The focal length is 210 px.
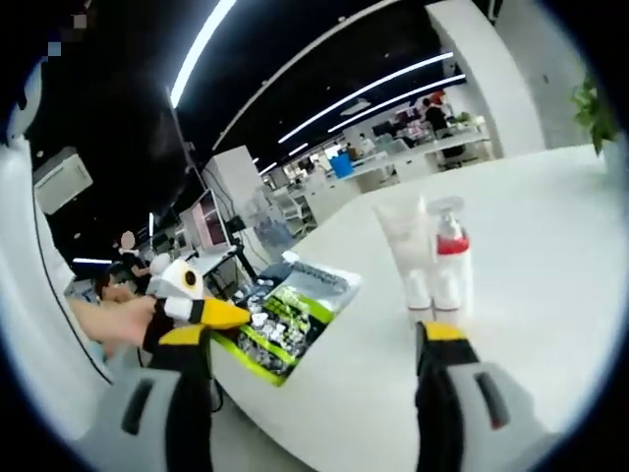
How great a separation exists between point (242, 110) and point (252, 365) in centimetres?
401.8

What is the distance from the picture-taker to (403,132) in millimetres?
4079

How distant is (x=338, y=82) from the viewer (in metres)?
3.389

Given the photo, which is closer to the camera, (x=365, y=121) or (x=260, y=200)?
(x=260, y=200)

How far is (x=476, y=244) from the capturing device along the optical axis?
321 millimetres

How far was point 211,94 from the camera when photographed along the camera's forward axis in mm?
2331

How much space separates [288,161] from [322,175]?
2583 mm

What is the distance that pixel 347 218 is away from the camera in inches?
36.00

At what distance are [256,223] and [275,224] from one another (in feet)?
2.899

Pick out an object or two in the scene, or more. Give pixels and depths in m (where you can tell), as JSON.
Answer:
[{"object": "red collar", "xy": [448, 251], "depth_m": 0.177}, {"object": "white tube", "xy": [401, 236], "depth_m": 0.214}, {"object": "flat green-and-silver packet", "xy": [295, 306], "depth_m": 0.191}, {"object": "white table", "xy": [550, 226]}]

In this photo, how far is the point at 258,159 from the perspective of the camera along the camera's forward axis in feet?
17.824

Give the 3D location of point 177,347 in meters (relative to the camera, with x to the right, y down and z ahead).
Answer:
(-0.066, 0.055, 0.073)

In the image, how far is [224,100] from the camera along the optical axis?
2.657 m

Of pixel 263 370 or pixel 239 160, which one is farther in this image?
pixel 239 160

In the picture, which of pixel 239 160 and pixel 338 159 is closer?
pixel 338 159

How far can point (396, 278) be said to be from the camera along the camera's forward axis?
37.5 cm

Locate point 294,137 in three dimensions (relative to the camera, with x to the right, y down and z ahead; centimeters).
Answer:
(-51.1, -272.1, 528.9)

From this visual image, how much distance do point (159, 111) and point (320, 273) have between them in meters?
0.785
